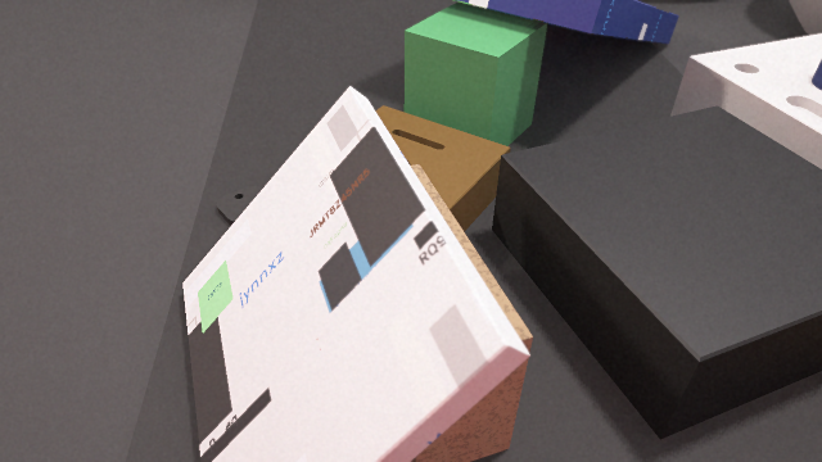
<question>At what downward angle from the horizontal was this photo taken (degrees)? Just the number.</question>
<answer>40</answer>
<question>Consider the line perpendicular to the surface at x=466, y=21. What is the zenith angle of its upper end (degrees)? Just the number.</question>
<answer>0</answer>
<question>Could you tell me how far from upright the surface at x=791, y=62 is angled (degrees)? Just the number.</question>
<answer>90</answer>
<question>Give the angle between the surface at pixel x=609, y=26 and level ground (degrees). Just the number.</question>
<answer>90</answer>
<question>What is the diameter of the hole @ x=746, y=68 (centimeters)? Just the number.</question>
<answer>1.2</answer>
